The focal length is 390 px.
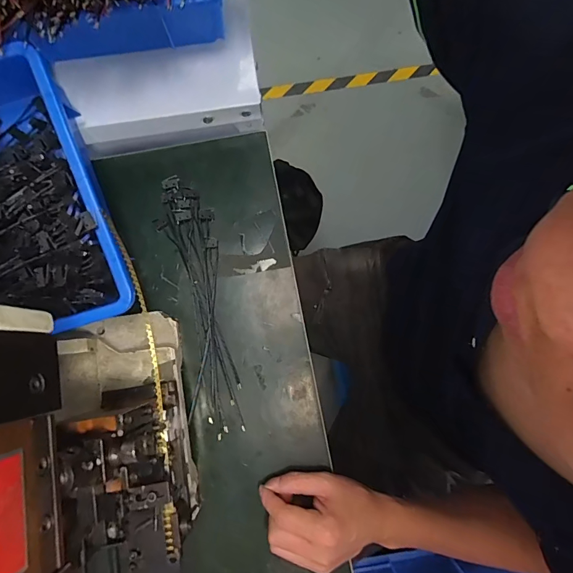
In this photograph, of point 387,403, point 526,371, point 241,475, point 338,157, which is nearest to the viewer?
point 526,371

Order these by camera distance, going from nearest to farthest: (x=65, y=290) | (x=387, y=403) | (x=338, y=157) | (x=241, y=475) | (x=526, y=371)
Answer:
(x=526, y=371) < (x=65, y=290) < (x=241, y=475) < (x=387, y=403) < (x=338, y=157)

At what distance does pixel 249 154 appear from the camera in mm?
521

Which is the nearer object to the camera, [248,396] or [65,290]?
[65,290]

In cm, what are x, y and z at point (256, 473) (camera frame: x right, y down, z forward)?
(-3.5, 21.8, 44.9)

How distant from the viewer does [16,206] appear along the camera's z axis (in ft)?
1.296

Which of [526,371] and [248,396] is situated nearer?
[526,371]

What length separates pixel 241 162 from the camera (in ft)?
1.717

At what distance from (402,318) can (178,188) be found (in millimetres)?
395

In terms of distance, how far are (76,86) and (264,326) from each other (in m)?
0.374

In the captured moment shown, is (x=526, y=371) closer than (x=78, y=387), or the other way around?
(x=526, y=371)

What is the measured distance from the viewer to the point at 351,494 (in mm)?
408

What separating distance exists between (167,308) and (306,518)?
0.283 metres

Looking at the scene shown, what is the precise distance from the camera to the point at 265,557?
0.433m

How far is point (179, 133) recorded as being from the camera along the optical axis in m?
0.499

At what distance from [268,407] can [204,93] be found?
0.389 meters

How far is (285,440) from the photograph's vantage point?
45.3 cm

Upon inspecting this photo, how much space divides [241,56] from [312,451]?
49.2cm

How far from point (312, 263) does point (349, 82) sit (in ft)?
3.018

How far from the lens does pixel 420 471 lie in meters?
0.598

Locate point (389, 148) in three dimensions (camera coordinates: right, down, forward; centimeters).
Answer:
(36.3, -48.8, 136.1)

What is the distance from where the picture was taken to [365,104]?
1318 millimetres

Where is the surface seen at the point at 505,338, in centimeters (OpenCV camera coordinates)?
(16.4, 3.9, 28.8)
